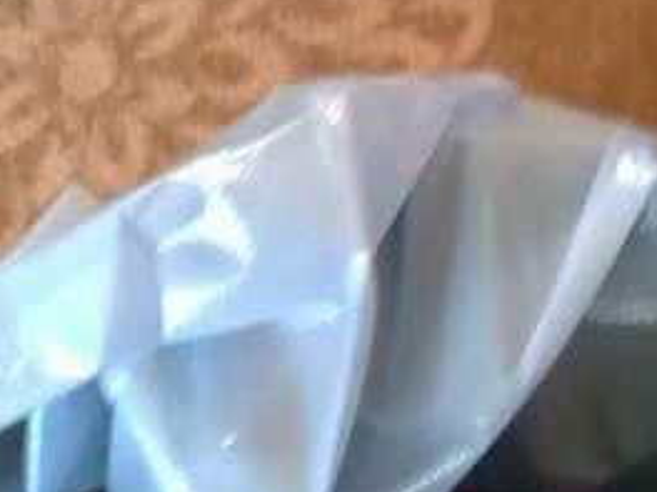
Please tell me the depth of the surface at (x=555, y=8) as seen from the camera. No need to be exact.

around 442mm

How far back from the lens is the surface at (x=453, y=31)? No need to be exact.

around 446mm

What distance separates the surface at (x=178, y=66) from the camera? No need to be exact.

around 462mm

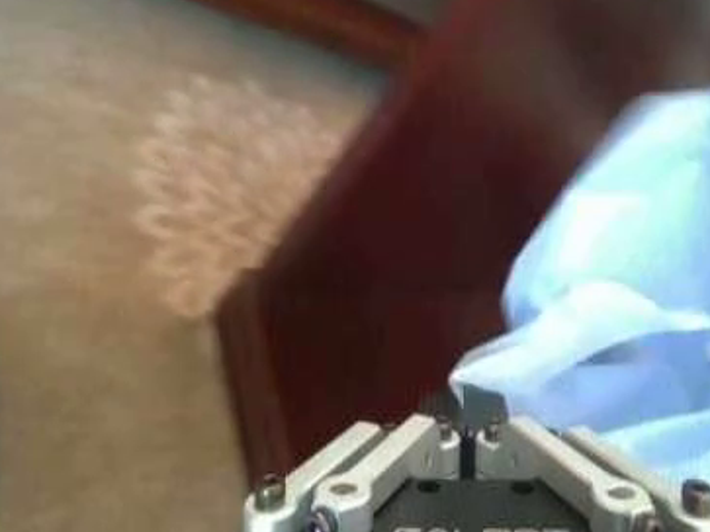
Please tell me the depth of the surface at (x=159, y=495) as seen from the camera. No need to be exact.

around 670mm

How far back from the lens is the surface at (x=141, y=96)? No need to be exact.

around 876mm

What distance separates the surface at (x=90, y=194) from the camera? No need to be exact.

around 764mm

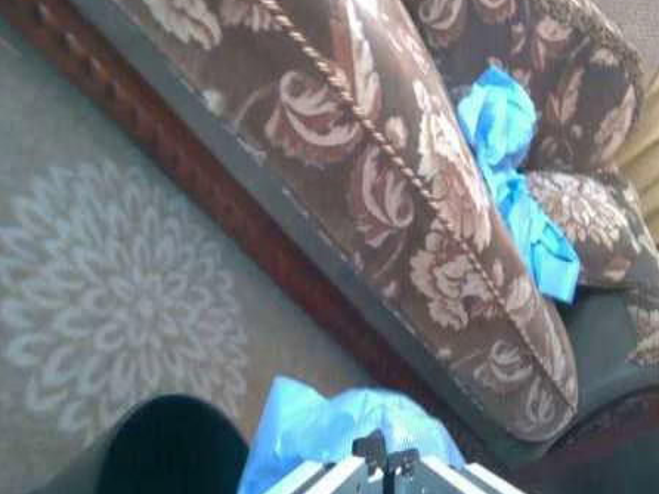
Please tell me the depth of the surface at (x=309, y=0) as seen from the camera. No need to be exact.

around 698mm

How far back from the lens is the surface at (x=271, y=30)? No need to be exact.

around 687mm

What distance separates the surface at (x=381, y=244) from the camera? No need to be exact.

around 852mm

